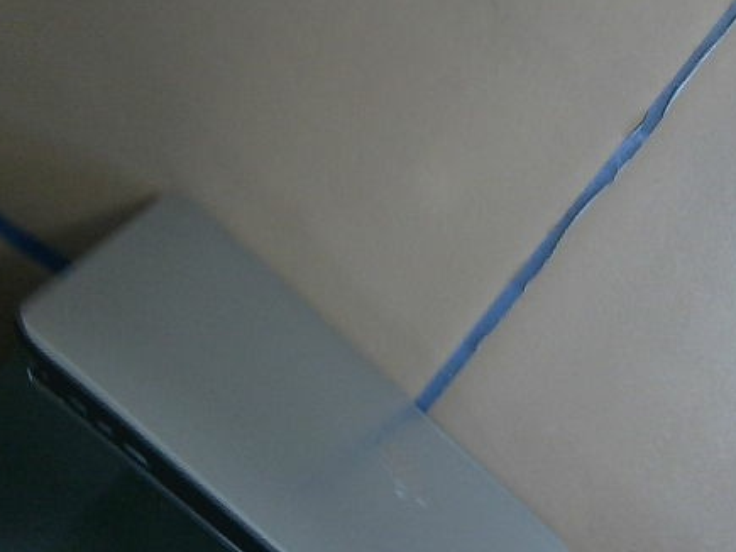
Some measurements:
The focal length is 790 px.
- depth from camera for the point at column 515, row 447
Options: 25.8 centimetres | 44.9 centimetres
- 44.9 centimetres
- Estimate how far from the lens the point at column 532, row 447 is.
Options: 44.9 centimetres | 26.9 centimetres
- 44.9 centimetres
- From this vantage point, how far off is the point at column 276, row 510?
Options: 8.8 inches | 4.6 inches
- 8.8 inches
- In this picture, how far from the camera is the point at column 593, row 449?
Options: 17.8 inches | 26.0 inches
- 17.8 inches
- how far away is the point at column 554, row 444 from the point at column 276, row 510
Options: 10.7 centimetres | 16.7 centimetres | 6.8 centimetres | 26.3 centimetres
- 26.3 centimetres
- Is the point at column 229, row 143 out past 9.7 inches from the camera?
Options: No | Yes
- Yes
